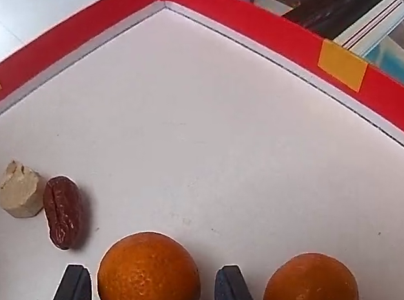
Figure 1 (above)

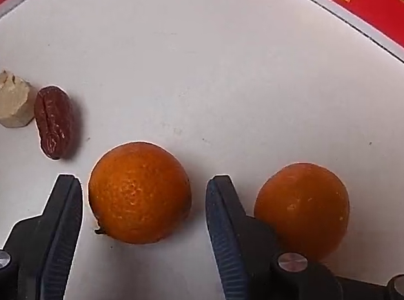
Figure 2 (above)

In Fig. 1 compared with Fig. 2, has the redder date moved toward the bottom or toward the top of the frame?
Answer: Toward the bottom
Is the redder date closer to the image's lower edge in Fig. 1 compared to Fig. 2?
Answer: Yes
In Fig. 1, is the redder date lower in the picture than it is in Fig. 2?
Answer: Yes
